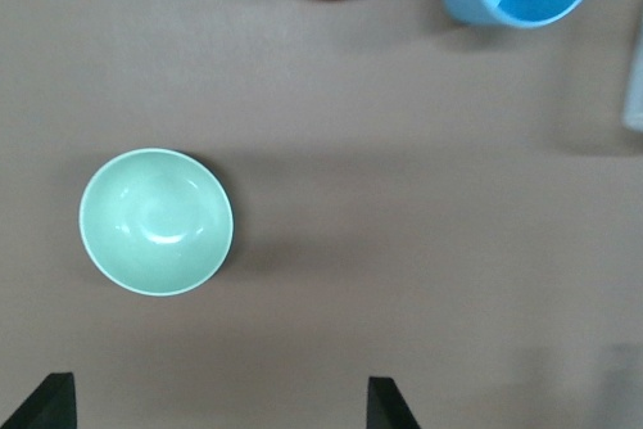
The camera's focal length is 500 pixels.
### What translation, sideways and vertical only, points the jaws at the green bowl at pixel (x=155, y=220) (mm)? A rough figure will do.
To point right at the green bowl, I need to shift 86 millimetres to the left and 9 millimetres up.

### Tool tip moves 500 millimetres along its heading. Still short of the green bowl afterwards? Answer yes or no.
No

